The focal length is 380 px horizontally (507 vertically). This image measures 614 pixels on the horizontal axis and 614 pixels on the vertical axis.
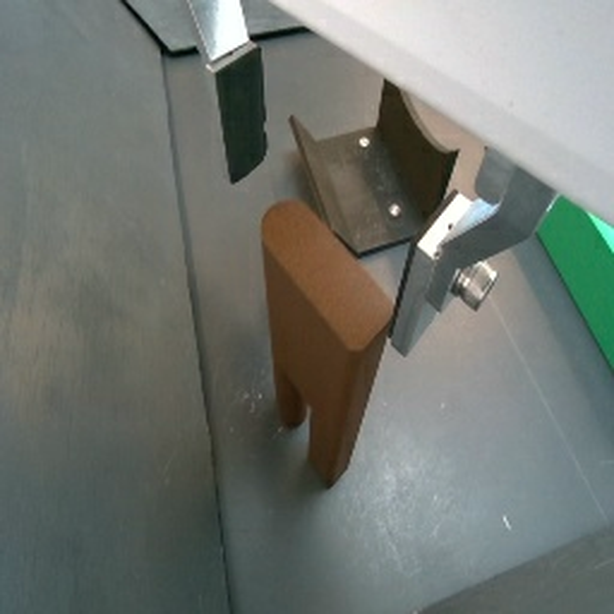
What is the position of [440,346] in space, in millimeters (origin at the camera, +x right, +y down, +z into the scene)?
(114, 24, 304)

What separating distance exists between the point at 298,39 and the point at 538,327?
0.388 metres

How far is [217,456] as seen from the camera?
26.7cm

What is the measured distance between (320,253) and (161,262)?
0.642ft

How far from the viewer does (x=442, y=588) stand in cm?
23.3

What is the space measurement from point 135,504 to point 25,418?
0.214 feet

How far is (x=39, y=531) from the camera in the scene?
0.172m

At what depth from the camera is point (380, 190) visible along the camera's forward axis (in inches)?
14.39

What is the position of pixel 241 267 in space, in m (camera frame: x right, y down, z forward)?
(-0.053, -0.027, 0.337)

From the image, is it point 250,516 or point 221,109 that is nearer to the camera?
point 221,109

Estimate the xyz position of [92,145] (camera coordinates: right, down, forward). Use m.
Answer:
(-0.172, -0.100, 0.307)

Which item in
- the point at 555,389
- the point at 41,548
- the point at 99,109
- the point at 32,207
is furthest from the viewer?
the point at 99,109

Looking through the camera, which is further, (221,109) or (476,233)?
(221,109)

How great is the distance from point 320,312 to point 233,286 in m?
0.201

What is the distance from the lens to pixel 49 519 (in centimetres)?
17.7

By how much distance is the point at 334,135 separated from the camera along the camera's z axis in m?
0.412

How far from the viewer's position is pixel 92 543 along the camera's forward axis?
18.4 cm

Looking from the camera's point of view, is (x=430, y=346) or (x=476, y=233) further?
(x=430, y=346)

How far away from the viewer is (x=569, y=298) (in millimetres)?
323

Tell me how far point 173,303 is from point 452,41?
26.1cm

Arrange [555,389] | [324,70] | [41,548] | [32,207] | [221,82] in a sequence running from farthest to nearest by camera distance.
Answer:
1. [324,70]
2. [555,389]
3. [32,207]
4. [41,548]
5. [221,82]

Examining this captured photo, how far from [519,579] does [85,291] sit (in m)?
0.304

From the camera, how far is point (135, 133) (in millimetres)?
356
